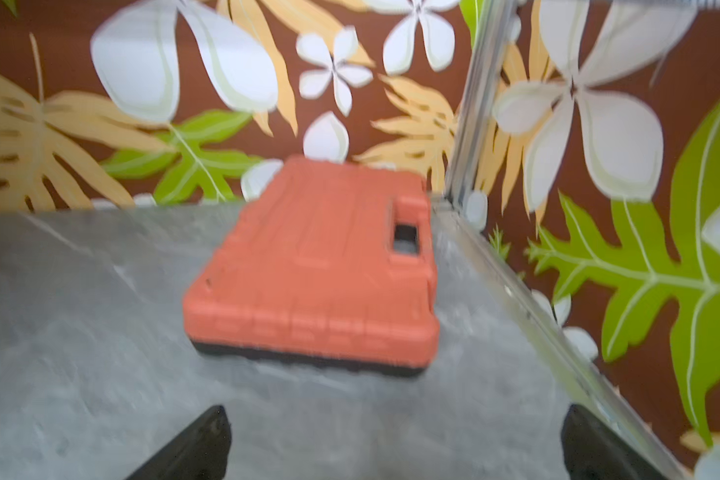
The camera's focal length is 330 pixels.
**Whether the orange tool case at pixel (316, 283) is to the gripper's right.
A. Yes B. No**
B

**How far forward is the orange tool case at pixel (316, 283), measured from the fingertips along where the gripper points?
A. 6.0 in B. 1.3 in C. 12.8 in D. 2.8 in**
A

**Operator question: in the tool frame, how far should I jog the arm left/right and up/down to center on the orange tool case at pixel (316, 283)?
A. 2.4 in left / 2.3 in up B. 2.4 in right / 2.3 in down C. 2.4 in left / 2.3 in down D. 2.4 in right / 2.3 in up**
C

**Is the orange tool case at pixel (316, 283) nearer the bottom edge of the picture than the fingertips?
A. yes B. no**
B

